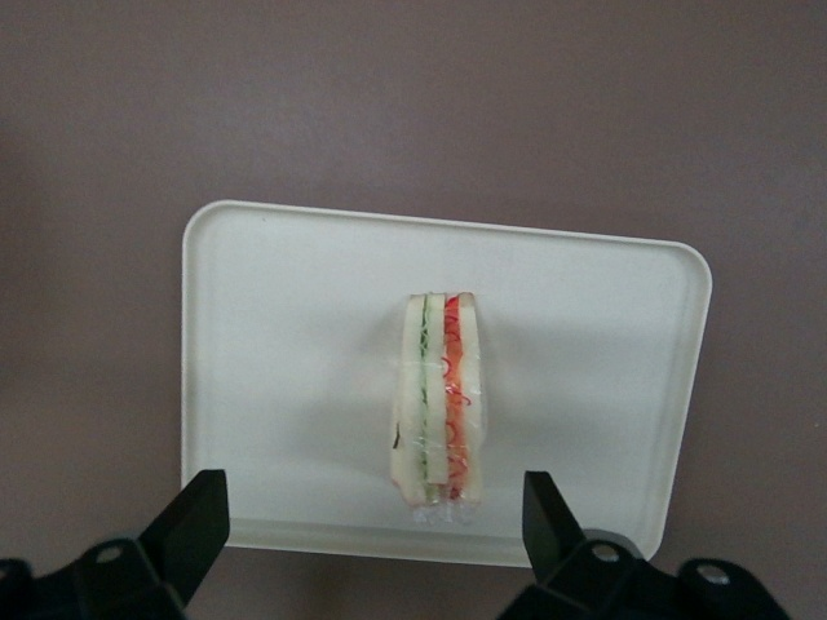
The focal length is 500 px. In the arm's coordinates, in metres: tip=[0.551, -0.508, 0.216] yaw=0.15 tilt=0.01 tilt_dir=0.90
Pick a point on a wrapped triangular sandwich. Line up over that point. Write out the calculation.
Wrapped triangular sandwich: pixel (441, 394)
Spot straight below the gripper: (396, 342)
Error right in the image ≈ 0.029 m
Error up in the image ≈ -0.021 m
Image right, in the arm's axes = (cos(yaw), sin(yaw)) = (cos(0.15), sin(0.15)) = (0.989, 0.149)
Image up, in the arm's axes = (-sin(yaw), cos(yaw)) = (-0.149, 0.989)
Move = error right · image right + error up · image up = 0.029 · (0.989, 0.149) + (-0.021) · (-0.149, 0.989) = (0.032, -0.016) m
New position = tip + move = (0.551, -0.508) + (0.032, -0.016) = (0.583, -0.524) m
Length of the move = √(0.032² + (-0.016)²) = 0.036 m
Lined up before moving (within 0.02 m)? 0.036 ≥ 0.02, so no
